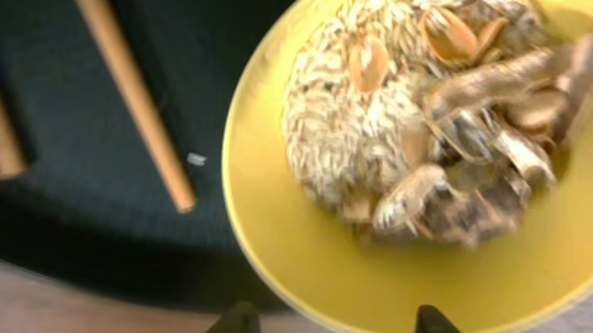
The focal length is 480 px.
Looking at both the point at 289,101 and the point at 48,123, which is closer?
the point at 289,101

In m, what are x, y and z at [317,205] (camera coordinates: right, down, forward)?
(0.008, 0.013, 0.162)

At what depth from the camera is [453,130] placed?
0.137 meters

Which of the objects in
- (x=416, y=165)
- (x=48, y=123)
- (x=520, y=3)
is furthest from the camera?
(x=48, y=123)

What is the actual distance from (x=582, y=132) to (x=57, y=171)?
179 millimetres

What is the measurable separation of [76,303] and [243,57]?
0.139 metres

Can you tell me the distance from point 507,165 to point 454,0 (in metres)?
0.051

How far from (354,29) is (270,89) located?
3.0cm

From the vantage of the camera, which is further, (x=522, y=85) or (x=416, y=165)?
(x=416, y=165)

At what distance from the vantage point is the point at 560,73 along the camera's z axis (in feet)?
0.406

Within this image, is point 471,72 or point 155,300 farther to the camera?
point 155,300

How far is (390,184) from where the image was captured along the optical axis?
15.5 centimetres

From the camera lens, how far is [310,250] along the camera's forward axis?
150 mm

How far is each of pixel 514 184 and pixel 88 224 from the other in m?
0.158

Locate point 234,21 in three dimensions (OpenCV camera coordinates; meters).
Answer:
(-0.020, -0.047, 0.154)

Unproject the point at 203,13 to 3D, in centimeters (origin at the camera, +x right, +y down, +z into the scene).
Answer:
(-2.9, -4.9, 15.3)

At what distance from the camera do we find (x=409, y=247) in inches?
6.09

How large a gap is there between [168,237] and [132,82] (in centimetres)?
6.5

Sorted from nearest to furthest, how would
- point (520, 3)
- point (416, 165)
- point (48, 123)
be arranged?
point (520, 3) → point (416, 165) → point (48, 123)

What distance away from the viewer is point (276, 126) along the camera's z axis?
15.0cm

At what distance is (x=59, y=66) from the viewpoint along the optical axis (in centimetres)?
16.4

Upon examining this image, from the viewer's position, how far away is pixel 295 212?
154 millimetres

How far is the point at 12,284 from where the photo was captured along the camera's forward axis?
8.47 inches
